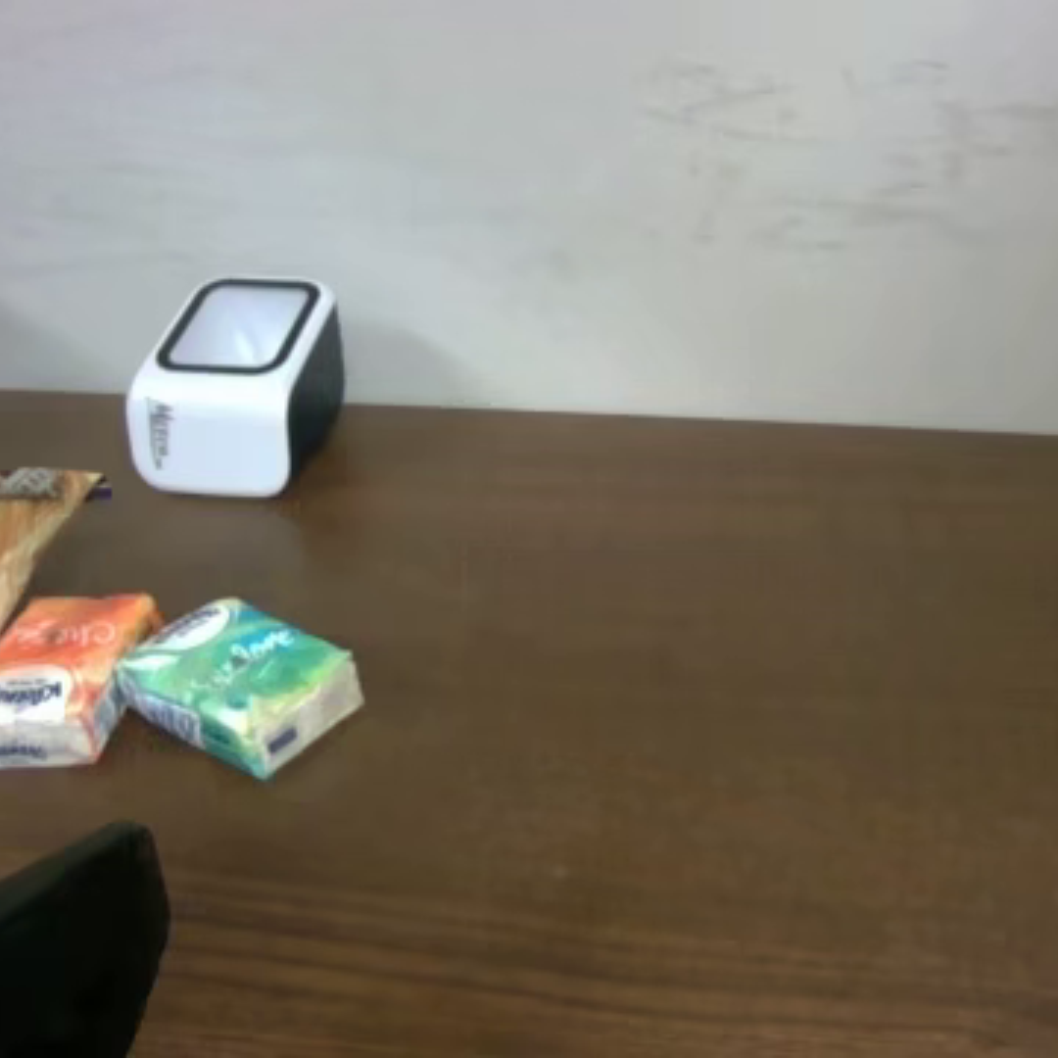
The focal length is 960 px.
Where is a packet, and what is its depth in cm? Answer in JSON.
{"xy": [233, 677], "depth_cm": 34.7}
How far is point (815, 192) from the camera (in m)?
0.566
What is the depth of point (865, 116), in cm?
54.3
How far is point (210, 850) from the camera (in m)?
0.312
